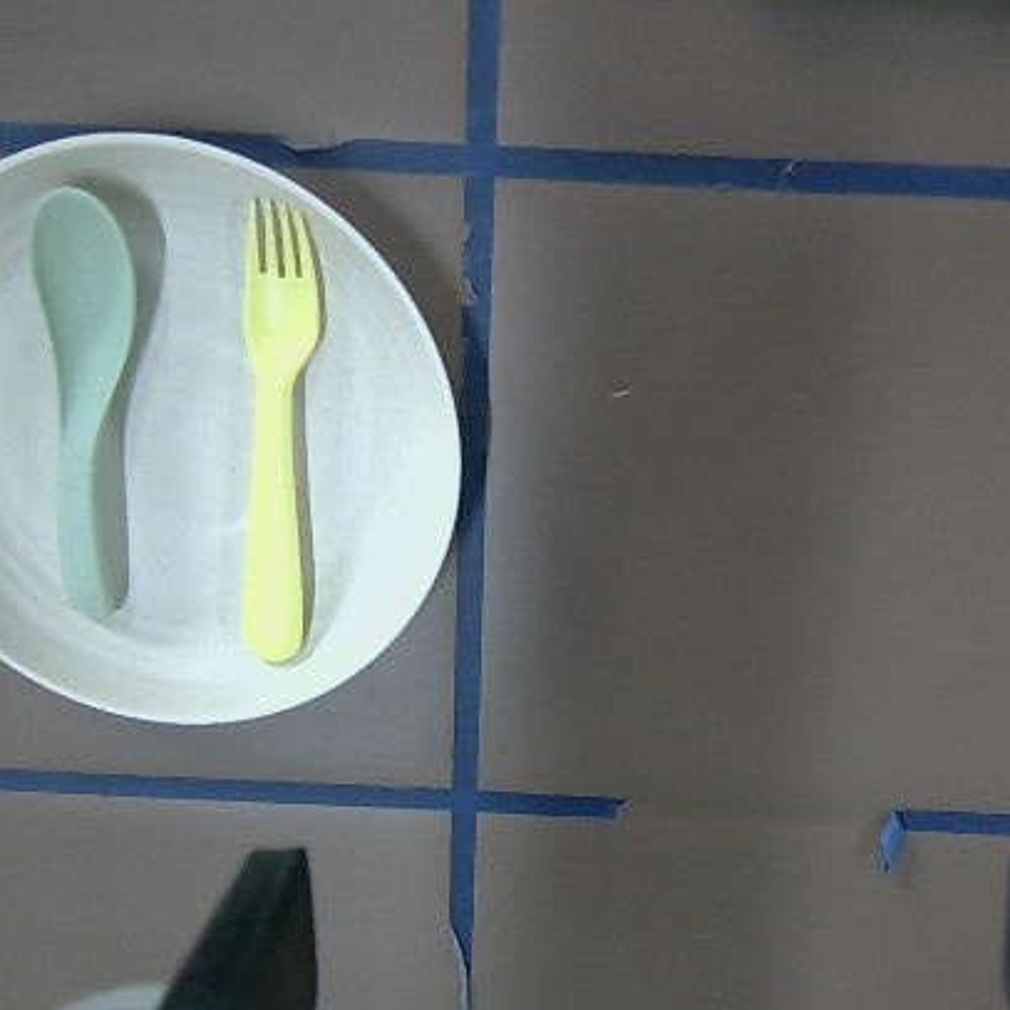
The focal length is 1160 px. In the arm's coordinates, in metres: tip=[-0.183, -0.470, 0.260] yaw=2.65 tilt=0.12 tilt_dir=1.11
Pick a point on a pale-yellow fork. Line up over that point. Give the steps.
Pale-yellow fork: at (276, 460)
Spot straight below the gripper: (618, 462)
Gap right in the picture: about -0.118 m
Gap up in the picture: about 0.006 m
Picture right, in the arm's axes = (cos(yaw), sin(yaw)) = (cos(2.65), sin(2.65)) = (-0.882, 0.472)
Picture up, in the arm's axes = (-sin(yaw), cos(yaw)) = (-0.472, -0.882)
Move = gap right * picture right + gap up * picture up = -0.118 * (-0.882, 0.472) + 0.006 * (-0.472, -0.882) = (0.101, -0.061) m
Goal = tip + move = (-0.183, -0.470) + (0.101, -0.061) = (-0.082, -0.531) m
Length of the move = sqrt(0.101^2 + (-0.061)^2) = 0.118 m
Lined up before moving (within 0.02 m)? 0.118 >= 0.02, so no
